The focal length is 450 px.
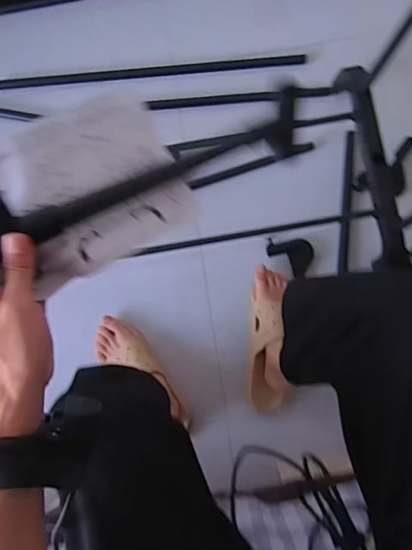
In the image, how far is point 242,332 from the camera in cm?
100.0

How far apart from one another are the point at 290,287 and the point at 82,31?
1.08 m

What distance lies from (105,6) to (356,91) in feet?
2.77

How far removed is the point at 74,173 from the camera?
38.9 cm

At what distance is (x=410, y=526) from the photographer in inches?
16.98

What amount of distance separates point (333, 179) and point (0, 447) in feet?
2.86

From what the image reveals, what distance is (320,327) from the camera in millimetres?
674

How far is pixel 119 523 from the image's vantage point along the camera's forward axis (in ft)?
1.32

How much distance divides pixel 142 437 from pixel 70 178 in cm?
25.1

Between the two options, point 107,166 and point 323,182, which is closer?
point 107,166

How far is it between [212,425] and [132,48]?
1149mm

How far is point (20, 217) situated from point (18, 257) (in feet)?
0.11

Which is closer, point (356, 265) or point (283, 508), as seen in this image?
point (283, 508)

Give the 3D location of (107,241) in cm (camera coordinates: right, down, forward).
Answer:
(-8.4, -2.9, 38.7)

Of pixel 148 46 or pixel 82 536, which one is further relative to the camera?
pixel 148 46

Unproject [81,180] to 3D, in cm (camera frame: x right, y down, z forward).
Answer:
(-10.8, -8.2, 38.9)

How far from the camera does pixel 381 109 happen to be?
3.226 ft

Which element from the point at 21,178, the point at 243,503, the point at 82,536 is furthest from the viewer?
the point at 243,503

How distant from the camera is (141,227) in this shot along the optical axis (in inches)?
15.67

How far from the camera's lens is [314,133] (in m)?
0.99

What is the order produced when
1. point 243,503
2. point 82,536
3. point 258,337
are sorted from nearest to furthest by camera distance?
1. point 82,536
2. point 243,503
3. point 258,337

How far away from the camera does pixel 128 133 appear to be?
414 millimetres

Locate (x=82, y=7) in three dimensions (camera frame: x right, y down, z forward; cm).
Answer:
(-36.7, -79.2, 131.8)
